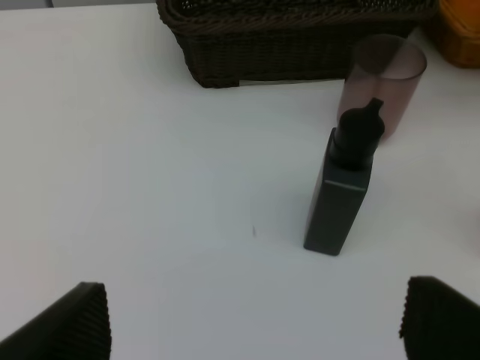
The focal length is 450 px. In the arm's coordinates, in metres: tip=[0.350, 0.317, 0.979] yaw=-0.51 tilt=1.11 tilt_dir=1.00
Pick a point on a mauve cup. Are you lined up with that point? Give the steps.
Mauve cup: at (382, 82)
Where the gripper would land if it went straight down: below the picture
Error right in the picture ≈ 0.143 m
Error up in the picture ≈ 0.286 m
Picture right, in the arm's axes = (cos(yaw), sin(yaw)) = (cos(-0.51), sin(-0.51)) = (0.873, -0.488)
Picture up, in the arm's axes = (-sin(yaw), cos(yaw)) = (0.488, 0.873)
Move = error right · picture right + error up · picture up = 0.143 · (0.873, -0.488) + 0.286 · (0.488, 0.873) = (0.264, 0.180) m
New position = tip + move = (0.350, 0.317) + (0.264, 0.180) = (0.614, 0.497) m
Distance to move = √(0.264² + 0.180²) = 0.320 m
Lined up (within 0.02 m)? 0.320 ≥ 0.02, so no
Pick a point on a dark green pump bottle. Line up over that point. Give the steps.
Dark green pump bottle: at (342, 195)
Where the gripper would land if it went straight down: below the picture
Error right in the picture ≈ 0.085 m
Error up in the picture ≈ 0.151 m
Picture right, in the arm's axes = (cos(yaw), sin(yaw)) = (cos(-0.51), sin(-0.51)) = (0.873, -0.488)
Picture up, in the arm's axes = (-sin(yaw), cos(yaw)) = (0.488, 0.873)
Move = error right · picture right + error up · picture up = 0.085 · (0.873, -0.488) + 0.151 · (0.488, 0.873) = (0.148, 0.090) m
New position = tip + move = (0.350, 0.317) + (0.148, 0.090) = (0.498, 0.407) m
Distance to move = √(0.148² + 0.090²) = 0.173 m
Lined up already (within 0.02 m)? 0.173 ≥ 0.02, so no
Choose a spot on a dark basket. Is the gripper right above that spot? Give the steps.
Dark basket: at (299, 44)
Where the gripper would land if it went straight down: below the picture
Error right in the picture ≈ 0.076 m
Error up in the picture ≈ 0.367 m
Picture right, in the arm's axes = (cos(yaw), sin(yaw)) = (cos(-0.51), sin(-0.51)) = (0.873, -0.488)
Picture up, in the arm's axes = (-sin(yaw), cos(yaw)) = (0.488, 0.873)
Move = error right · picture right + error up · picture up = 0.076 · (0.873, -0.488) + 0.367 · (0.488, 0.873) = (0.245, 0.283) m
New position = tip + move = (0.350, 0.317) + (0.245, 0.283) = (0.595, 0.600) m
Distance to move = √(0.245² + 0.283²) = 0.374 m
Lined up (within 0.02 m)? 0.374 ≥ 0.02, so no
